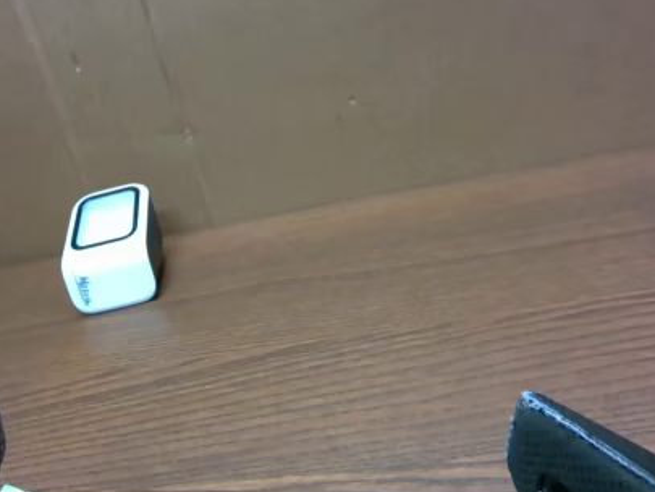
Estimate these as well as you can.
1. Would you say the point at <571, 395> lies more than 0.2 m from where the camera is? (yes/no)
Yes.
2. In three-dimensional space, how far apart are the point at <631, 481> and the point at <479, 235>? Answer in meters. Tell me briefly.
It comes to 0.454 m.
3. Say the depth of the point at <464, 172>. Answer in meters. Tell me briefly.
Maybe 0.628 m.
